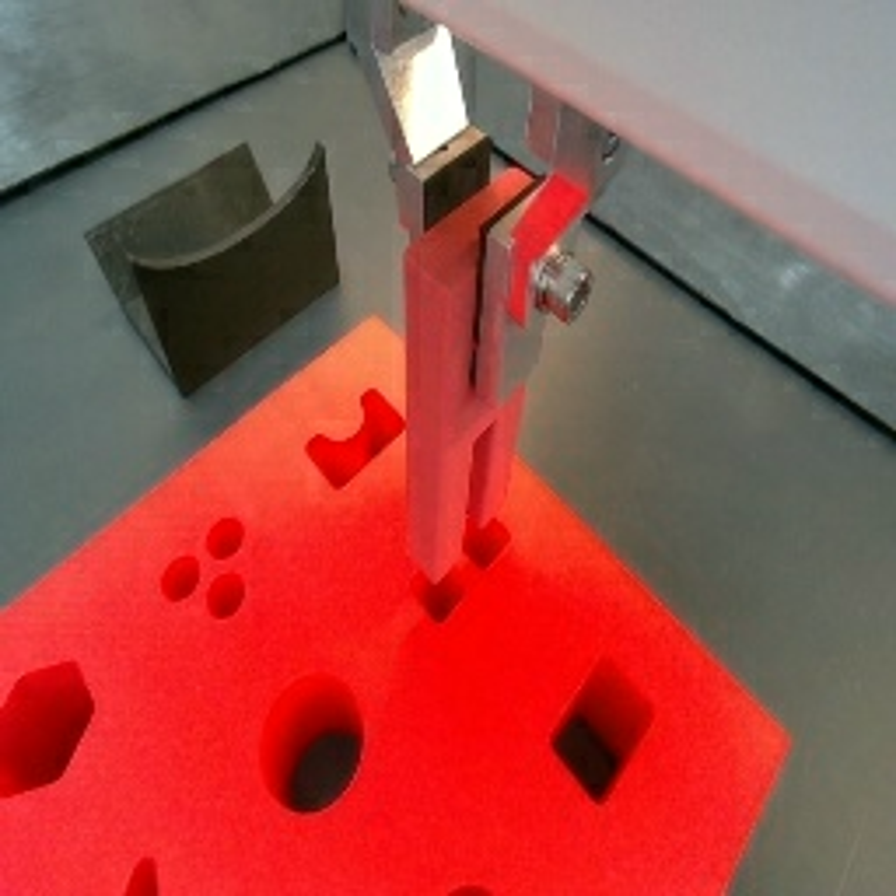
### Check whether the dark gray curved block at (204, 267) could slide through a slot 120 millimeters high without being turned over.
Yes.

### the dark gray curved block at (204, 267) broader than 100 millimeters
Yes.

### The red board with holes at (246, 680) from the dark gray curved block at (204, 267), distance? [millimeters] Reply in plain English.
The straight-line distance between the red board with holes at (246, 680) and the dark gray curved block at (204, 267) is 180 millimeters.

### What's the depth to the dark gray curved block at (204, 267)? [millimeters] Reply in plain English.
The camera sees the dark gray curved block at (204, 267) at a depth of 297 millimeters.

